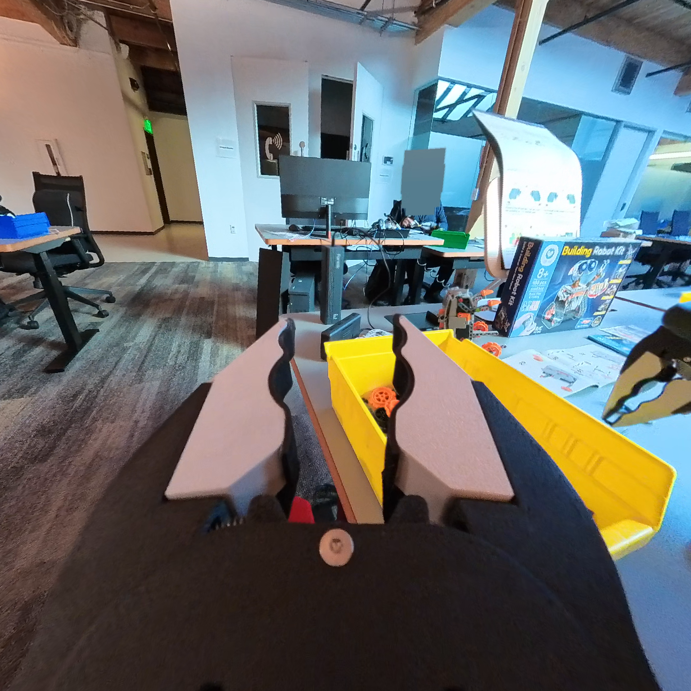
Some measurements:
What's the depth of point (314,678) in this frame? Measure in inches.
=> about 1.5 in
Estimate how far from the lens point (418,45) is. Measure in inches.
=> about 154.8 in
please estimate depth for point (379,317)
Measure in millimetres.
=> about 768 mm
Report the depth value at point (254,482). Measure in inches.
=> about 2.6 in
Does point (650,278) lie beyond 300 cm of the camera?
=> yes
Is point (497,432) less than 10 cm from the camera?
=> yes
